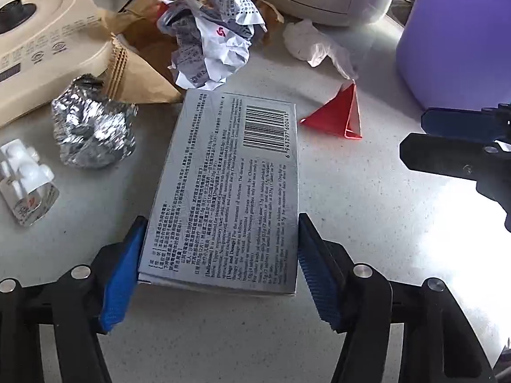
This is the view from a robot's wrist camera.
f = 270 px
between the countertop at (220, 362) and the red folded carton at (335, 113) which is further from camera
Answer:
The red folded carton.
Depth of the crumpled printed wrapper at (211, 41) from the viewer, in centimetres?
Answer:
Approximately 13.8 cm.
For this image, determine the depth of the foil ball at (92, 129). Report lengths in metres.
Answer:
Approximately 0.121 m.
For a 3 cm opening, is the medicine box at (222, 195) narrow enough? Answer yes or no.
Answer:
No.
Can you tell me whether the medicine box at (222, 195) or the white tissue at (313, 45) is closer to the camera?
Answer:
The medicine box.
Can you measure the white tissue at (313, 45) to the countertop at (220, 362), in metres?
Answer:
Approximately 0.212 m.
